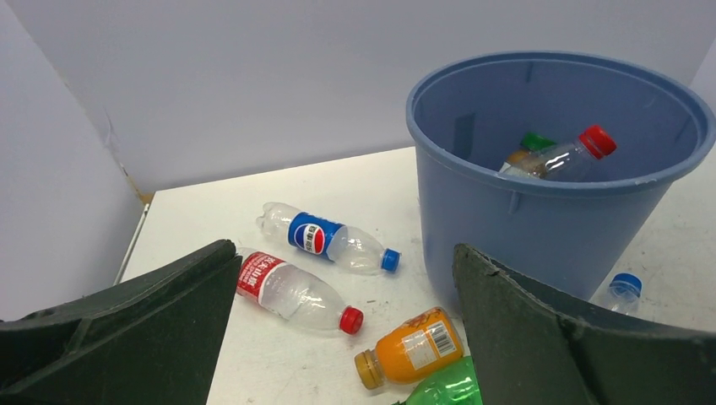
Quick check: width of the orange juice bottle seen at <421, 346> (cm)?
5.8 cm
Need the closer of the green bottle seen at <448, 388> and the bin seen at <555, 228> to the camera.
The bin
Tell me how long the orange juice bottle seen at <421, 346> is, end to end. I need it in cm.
11.6 cm
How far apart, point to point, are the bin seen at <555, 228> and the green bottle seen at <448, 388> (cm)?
20.2 cm
